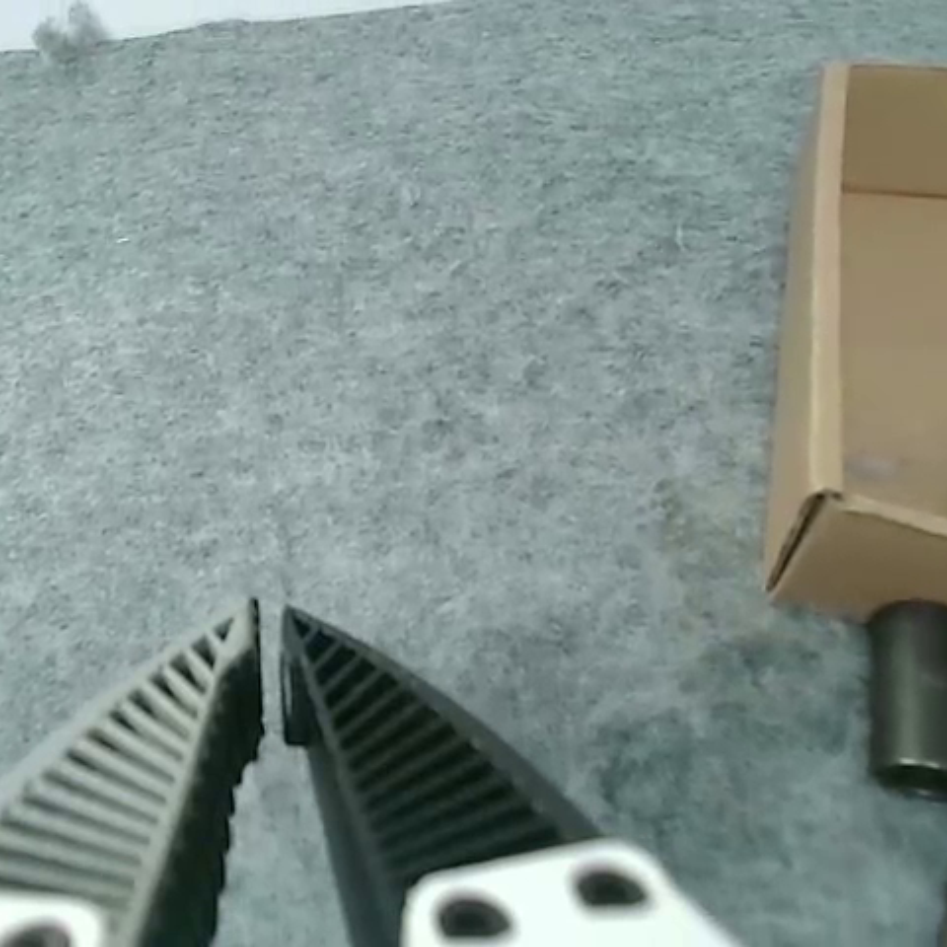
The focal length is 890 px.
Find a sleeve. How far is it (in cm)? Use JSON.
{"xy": [928, 695], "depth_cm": 16.3}
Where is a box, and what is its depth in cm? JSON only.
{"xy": [829, 395], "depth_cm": 17.1}
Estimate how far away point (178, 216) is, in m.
0.27
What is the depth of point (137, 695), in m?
0.11
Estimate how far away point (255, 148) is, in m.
0.28
